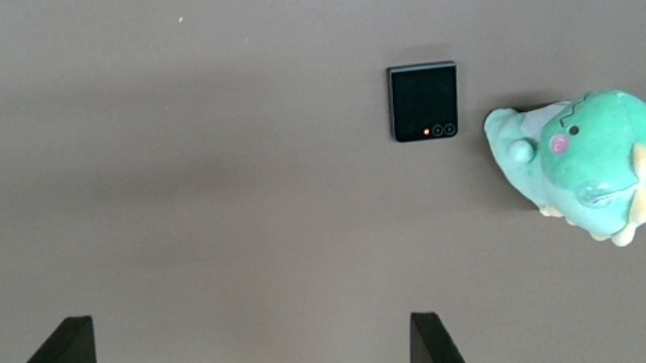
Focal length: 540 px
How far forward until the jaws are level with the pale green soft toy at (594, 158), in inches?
About 10.6 inches.
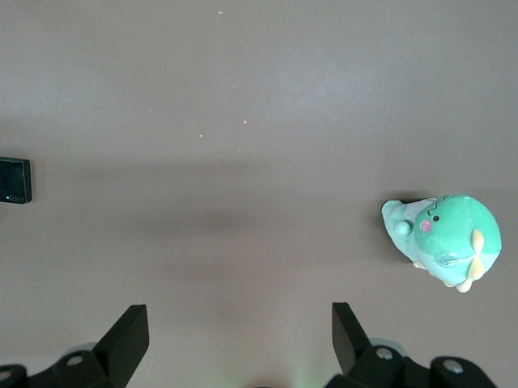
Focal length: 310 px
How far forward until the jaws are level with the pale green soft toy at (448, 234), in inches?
About 9.3 inches.
